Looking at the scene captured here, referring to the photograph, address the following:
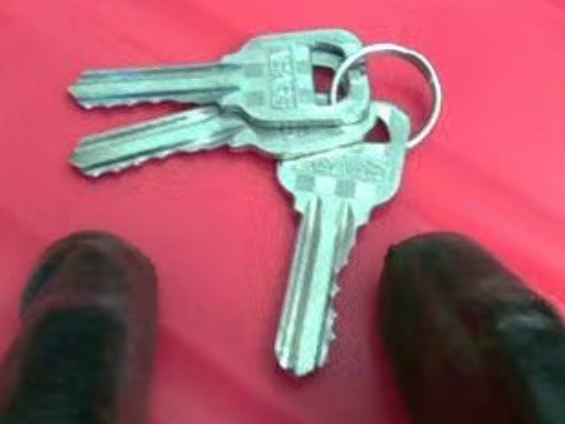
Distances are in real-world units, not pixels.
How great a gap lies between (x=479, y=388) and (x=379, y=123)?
61 millimetres

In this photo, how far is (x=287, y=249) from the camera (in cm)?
11.0

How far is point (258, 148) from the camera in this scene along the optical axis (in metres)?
0.115

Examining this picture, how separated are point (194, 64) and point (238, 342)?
0.046 meters

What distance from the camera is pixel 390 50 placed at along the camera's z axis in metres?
0.123

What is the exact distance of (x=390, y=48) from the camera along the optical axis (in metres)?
0.123

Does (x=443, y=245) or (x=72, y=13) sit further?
(x=72, y=13)

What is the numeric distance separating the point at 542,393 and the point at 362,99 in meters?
0.065

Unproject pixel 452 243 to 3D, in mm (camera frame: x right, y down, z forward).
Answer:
(21, 4, 95)

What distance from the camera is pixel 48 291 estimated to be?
3.02 inches

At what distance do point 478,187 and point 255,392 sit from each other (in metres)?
0.047

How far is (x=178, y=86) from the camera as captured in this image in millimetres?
120

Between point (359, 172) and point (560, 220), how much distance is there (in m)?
0.031

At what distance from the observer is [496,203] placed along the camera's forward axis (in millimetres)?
115

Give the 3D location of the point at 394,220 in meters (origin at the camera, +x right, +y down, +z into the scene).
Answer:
(0.016, 0.001, 0.113)

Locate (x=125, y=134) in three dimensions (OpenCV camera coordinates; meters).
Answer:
(-0.025, -0.012, 0.116)

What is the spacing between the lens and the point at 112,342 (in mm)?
68

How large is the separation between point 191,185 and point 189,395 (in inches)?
1.31

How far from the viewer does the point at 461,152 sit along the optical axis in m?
0.119

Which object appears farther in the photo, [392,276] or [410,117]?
[410,117]

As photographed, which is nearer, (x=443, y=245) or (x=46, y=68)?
(x=443, y=245)
